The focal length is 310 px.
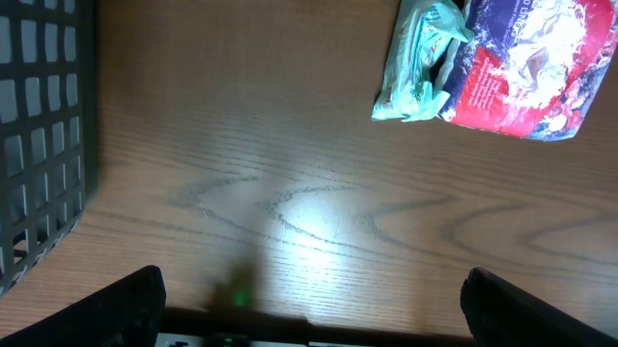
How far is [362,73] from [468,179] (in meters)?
0.17

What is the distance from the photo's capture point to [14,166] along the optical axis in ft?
0.69

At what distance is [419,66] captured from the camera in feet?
0.88

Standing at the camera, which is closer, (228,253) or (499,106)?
(499,106)

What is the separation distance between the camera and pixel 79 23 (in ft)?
0.85

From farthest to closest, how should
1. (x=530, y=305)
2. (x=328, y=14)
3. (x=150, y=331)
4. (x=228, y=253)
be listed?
(x=228, y=253)
(x=328, y=14)
(x=150, y=331)
(x=530, y=305)

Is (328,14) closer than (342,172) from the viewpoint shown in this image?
Yes

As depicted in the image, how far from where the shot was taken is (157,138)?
1.080 ft

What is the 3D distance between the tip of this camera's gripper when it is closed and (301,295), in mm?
325

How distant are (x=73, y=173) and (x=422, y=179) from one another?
0.35 metres

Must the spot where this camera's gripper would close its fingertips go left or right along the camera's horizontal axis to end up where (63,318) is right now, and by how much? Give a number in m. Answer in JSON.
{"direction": "left", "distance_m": 0.050}

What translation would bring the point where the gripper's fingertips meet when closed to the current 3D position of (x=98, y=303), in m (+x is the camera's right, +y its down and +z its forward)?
(-0.048, -0.004, -0.025)

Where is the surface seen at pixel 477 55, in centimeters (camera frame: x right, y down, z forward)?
(13.2, -9.5, 24.9)

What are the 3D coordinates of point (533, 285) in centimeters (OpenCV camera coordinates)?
(28.1, 14.1, 39.3)

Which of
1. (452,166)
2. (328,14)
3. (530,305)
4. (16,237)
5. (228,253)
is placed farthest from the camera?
(228,253)

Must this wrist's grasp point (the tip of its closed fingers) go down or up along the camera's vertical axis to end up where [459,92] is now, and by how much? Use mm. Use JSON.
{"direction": "up", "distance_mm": 103}

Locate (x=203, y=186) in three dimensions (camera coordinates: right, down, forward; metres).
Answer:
(-0.120, 0.013, 0.347)

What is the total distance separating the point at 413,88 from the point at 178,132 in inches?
9.30

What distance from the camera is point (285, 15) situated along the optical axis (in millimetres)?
290

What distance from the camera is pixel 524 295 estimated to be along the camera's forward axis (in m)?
0.07

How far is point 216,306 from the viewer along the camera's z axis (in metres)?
0.40

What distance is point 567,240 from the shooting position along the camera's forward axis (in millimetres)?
370

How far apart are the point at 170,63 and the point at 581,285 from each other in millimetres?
548

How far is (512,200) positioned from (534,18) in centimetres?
19.8

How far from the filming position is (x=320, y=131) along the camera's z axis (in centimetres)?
32.7

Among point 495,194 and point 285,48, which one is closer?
point 285,48

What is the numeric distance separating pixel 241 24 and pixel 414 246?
1.002 ft
